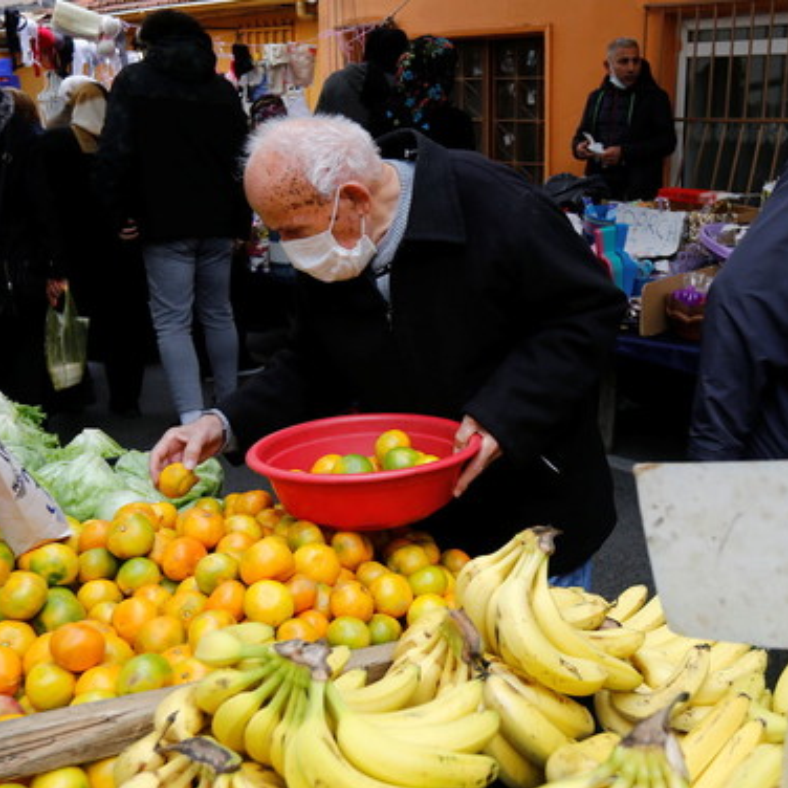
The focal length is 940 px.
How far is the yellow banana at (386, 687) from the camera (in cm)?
147.6
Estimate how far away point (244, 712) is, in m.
1.33
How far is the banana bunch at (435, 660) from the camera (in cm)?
158.1
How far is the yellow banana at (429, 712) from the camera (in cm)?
142.5
